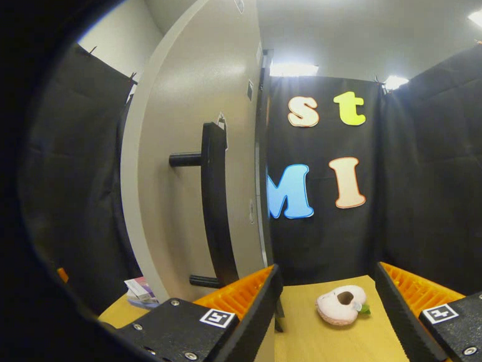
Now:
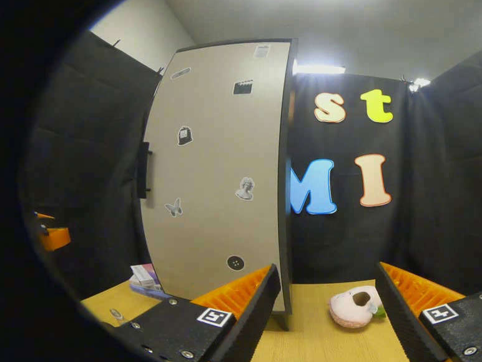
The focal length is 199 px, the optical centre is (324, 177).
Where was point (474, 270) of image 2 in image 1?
[450, 265]
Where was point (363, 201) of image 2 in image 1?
[338, 203]
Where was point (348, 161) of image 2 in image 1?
[322, 165]
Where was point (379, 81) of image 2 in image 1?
[352, 83]
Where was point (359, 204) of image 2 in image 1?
[335, 206]
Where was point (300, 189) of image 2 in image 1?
[276, 194]
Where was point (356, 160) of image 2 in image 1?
[330, 163]
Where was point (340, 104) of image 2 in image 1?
[313, 107]
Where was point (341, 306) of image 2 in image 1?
[328, 305]
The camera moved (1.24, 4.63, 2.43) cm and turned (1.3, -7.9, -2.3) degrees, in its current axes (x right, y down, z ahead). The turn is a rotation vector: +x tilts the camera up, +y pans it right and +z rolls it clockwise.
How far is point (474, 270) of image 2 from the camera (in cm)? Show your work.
Same point in image 1: (450, 265)
Lens distortion: too large to triangulate
Depth by eye ≈ 52.7 cm
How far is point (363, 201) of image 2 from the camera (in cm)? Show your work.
Same point in image 1: (338, 203)
Lens distortion: small
Without the rotation = (338, 203) rotated by (-1.3, 7.9, 2.3) degrees = (365, 209)
Shift in y = 209 - 201 = 8 px, too small to triangulate
Depth by eye ≈ 96.2 cm
